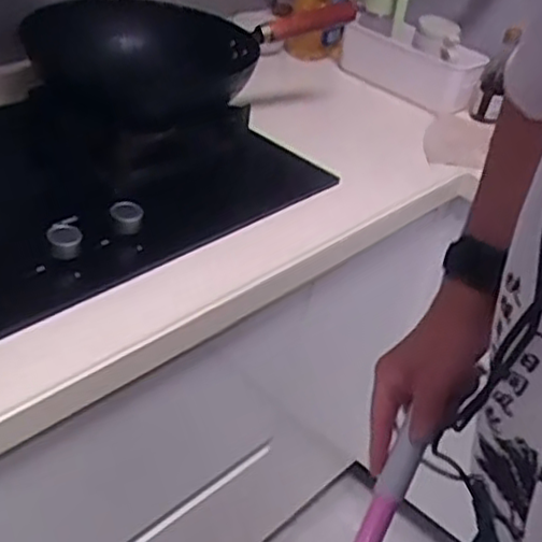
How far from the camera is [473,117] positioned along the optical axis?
52.54 inches

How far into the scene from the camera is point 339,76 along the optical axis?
53.55 inches

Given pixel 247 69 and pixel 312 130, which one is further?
pixel 312 130

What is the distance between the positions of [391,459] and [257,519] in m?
0.845

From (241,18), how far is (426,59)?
14.81 inches

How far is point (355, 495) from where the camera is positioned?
1593 millimetres

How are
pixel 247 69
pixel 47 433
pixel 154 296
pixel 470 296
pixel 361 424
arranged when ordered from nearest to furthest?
pixel 470 296
pixel 47 433
pixel 154 296
pixel 247 69
pixel 361 424

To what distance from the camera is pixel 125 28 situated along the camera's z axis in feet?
3.428

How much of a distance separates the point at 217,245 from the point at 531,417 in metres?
0.482

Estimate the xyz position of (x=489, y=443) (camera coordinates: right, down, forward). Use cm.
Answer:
(15.1, 12.0, 51.5)

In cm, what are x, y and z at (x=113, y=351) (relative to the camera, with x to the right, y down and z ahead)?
(-15.6, 7.9, 70.7)

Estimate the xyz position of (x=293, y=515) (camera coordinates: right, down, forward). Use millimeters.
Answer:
(44, 501, 1479)

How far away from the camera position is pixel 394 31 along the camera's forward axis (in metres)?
1.365

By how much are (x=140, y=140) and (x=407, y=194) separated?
38.7 centimetres

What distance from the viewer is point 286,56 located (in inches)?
53.71

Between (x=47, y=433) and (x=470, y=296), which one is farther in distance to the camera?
(x=47, y=433)

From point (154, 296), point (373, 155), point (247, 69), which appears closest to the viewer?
point (154, 296)

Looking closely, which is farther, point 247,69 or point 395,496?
point 247,69

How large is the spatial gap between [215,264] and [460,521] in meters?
0.938

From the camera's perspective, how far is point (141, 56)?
41.24 inches

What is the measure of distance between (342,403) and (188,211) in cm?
68.8

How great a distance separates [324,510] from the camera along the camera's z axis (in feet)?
5.061

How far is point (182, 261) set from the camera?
843 mm
